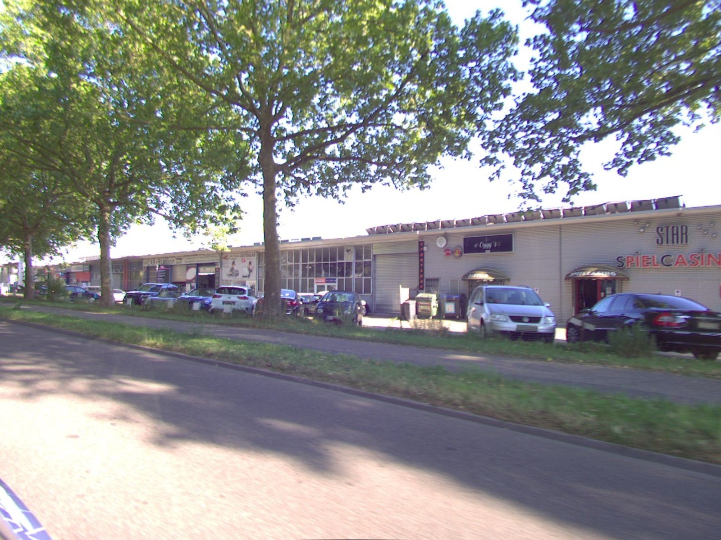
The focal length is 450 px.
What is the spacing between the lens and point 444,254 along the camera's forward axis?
2708 cm

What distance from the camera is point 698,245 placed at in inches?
764

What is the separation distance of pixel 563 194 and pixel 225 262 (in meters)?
35.5

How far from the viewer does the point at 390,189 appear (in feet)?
58.6

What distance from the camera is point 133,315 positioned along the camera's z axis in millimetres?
22002

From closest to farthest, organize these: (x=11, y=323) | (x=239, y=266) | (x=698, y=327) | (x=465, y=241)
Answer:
1. (x=698, y=327)
2. (x=11, y=323)
3. (x=465, y=241)
4. (x=239, y=266)

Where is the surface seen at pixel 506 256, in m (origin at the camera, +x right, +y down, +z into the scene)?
(8.00, -0.71, 24.80)

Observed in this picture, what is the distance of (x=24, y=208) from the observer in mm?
29824

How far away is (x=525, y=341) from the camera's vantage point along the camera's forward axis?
34.2 feet

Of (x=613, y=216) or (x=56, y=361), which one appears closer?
(x=56, y=361)

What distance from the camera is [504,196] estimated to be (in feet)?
40.0

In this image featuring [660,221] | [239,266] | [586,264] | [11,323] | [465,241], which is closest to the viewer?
[11,323]

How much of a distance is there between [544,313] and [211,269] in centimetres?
3902

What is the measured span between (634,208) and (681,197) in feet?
6.44

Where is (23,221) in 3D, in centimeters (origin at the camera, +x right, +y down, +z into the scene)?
(-2621, -367, 3464)

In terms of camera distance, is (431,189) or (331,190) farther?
(331,190)

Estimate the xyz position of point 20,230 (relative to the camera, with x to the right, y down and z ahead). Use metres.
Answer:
(-28.83, -3.23, 37.73)

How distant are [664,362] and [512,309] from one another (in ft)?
11.7

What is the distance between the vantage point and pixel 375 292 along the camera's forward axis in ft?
102

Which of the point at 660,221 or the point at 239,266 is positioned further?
the point at 239,266

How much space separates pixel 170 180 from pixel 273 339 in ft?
74.0

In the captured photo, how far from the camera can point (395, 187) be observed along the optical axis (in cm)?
1809

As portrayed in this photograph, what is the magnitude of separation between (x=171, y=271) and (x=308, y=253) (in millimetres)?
22597
